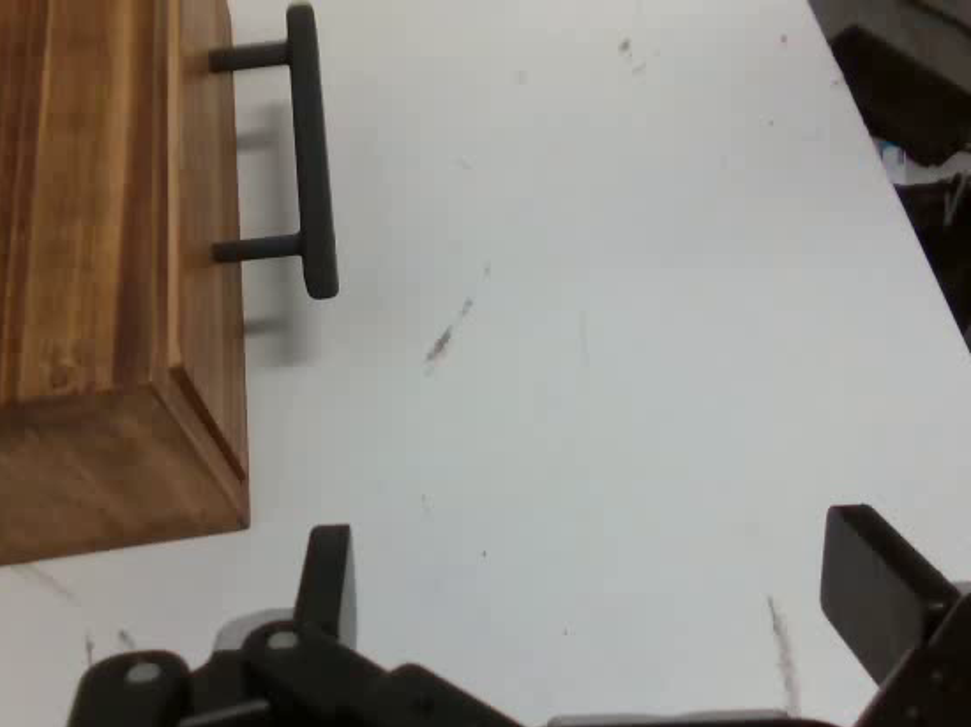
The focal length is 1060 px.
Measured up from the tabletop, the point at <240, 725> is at 31.7 centimeters.
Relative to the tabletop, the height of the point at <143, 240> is 13.1 centimeters.
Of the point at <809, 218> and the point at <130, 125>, the point at <130, 125> is higher.
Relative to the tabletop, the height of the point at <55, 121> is 13.5 centimeters.
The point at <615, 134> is 0.0 centimeters above the tabletop.
